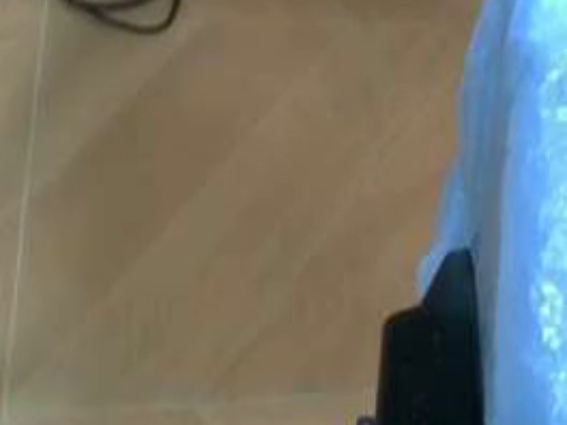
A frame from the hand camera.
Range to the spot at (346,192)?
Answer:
About 89.2 cm from the camera.
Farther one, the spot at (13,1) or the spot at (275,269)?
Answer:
The spot at (13,1) lies farther out.
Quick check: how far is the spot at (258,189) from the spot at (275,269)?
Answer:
About 8.4 cm, straight-line.
